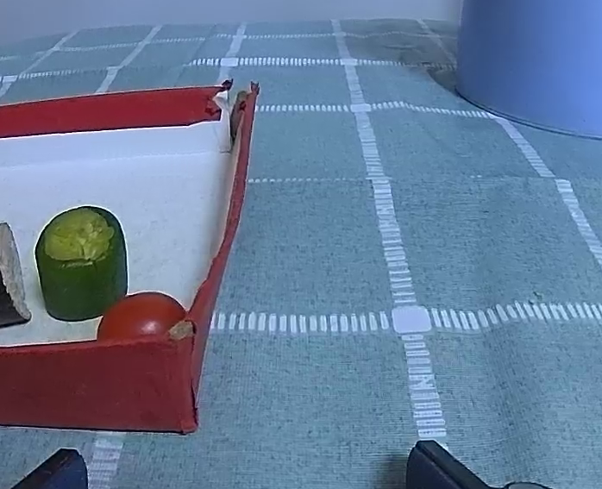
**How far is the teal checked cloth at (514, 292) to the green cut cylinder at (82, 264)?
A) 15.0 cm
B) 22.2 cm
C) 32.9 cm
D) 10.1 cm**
A

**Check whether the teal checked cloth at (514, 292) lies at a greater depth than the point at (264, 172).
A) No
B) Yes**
A

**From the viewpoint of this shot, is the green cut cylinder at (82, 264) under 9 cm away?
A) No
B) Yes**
A

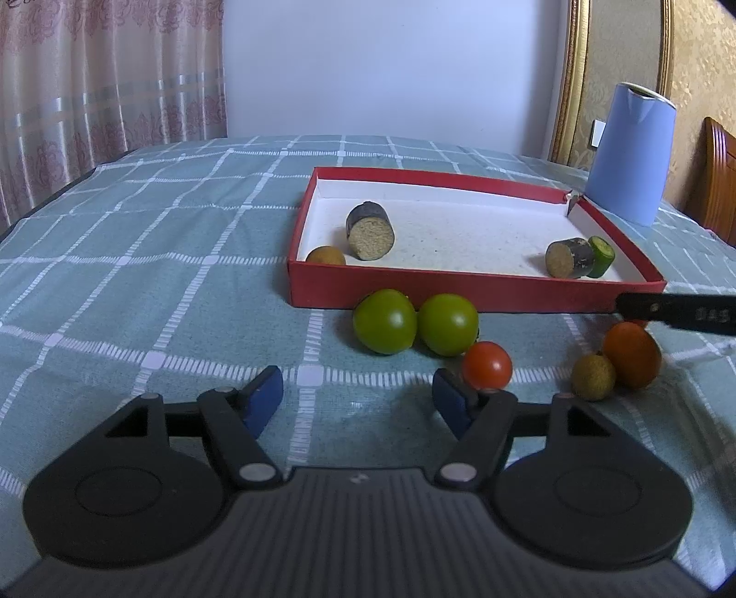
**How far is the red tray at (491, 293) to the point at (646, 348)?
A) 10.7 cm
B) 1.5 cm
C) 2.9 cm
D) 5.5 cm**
A

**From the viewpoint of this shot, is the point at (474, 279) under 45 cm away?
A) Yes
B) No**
A

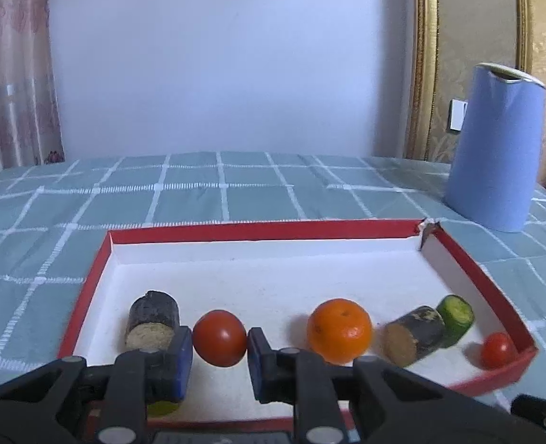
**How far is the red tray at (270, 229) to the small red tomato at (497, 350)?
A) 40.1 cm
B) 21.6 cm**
B

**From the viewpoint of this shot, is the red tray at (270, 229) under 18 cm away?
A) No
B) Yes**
A

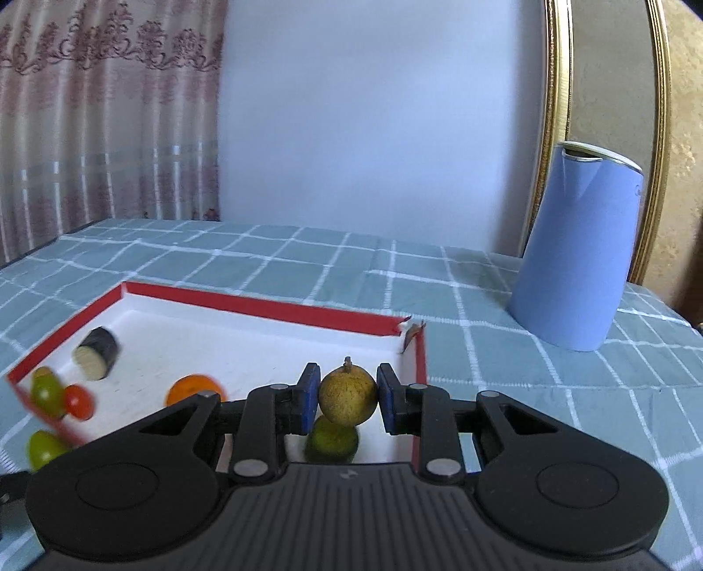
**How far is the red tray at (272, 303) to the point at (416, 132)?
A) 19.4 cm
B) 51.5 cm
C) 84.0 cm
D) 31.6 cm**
C

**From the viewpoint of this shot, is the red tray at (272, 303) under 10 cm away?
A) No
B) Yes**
A

